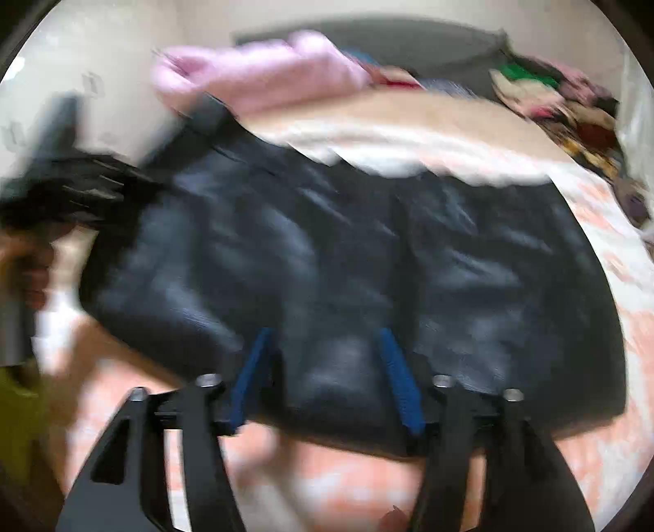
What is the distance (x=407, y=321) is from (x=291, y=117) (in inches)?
28.31

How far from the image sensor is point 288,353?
11.7 cm

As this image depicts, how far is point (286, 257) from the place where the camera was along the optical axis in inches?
6.08

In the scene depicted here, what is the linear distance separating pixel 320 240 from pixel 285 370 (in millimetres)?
89

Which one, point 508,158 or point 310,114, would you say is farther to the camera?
point 310,114

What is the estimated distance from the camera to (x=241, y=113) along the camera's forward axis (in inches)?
30.03

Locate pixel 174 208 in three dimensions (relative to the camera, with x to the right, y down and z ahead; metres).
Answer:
(-0.122, -0.047, 0.171)

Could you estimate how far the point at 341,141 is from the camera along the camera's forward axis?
1.346 ft

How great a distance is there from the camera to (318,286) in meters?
0.14

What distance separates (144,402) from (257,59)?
0.98 metres

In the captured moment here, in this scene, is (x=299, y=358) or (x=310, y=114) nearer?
(x=299, y=358)

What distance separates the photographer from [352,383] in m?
0.10

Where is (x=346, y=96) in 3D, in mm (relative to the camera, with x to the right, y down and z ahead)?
(81, -716, 887)

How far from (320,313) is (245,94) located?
35.94 inches

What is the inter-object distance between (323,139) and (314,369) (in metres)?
0.41

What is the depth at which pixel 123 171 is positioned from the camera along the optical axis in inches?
5.09

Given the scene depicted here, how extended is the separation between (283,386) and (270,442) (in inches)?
1.73

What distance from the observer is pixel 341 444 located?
0.346 ft

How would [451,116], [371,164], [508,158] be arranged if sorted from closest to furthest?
1. [371,164]
2. [508,158]
3. [451,116]

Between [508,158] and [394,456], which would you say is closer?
[394,456]

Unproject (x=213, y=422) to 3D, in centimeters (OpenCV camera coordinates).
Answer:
(-3.0, 4.2, 5.3)

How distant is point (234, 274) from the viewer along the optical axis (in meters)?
0.14

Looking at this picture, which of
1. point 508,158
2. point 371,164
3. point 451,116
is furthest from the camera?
point 451,116
